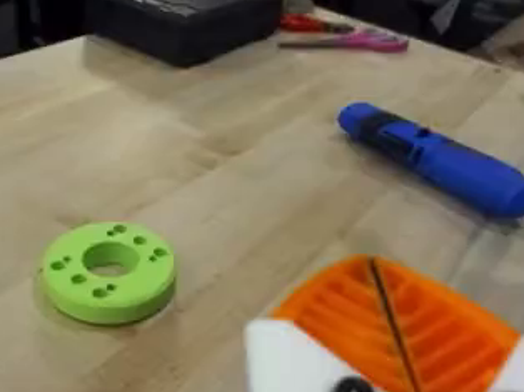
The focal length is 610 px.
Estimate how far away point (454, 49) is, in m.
1.72
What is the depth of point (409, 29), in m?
1.80
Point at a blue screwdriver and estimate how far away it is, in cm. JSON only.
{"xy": [436, 159], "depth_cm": 55.0}
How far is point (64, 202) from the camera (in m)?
0.48
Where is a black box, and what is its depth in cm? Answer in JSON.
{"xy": [181, 15], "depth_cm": 70.0}
